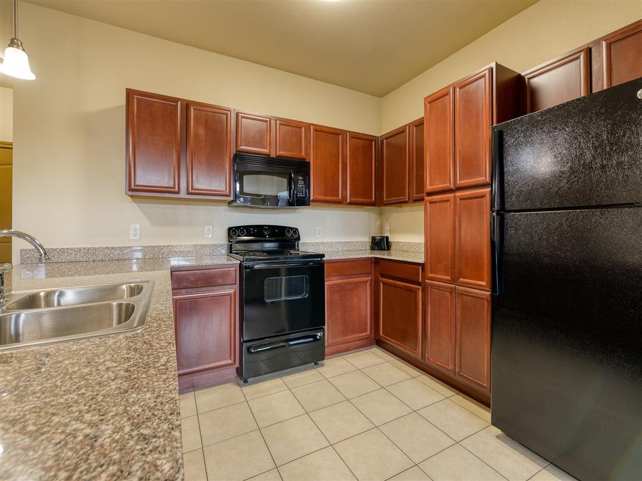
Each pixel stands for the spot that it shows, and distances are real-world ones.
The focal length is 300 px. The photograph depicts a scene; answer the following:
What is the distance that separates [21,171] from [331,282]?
98.4 inches

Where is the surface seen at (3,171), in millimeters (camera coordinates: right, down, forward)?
(-3492, -755, 3330)

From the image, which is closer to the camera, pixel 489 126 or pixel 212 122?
pixel 489 126

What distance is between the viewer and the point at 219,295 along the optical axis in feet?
7.43

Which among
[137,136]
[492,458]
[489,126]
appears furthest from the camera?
[137,136]

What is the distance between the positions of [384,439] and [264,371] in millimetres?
1037

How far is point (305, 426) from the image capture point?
1791 mm

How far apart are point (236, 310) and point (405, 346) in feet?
4.70

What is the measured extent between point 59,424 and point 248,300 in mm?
1882

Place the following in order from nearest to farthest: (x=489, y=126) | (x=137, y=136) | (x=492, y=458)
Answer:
1. (x=492, y=458)
2. (x=489, y=126)
3. (x=137, y=136)

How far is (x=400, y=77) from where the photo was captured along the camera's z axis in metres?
3.21

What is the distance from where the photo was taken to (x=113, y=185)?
2.46 metres

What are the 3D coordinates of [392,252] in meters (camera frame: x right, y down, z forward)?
(0.77, 0.13, 3.28)

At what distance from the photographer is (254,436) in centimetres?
170

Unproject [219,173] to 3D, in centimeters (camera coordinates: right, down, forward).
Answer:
(-84, -55, 252)

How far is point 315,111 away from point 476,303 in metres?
2.48

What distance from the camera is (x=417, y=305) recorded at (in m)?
2.43

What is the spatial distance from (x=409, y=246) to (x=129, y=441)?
10.1 ft

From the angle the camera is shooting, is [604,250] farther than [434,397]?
No

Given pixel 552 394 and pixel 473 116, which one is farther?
pixel 473 116

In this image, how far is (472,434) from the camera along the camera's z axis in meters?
1.72

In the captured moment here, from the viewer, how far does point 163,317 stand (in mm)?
925

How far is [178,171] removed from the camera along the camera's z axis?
2383 millimetres
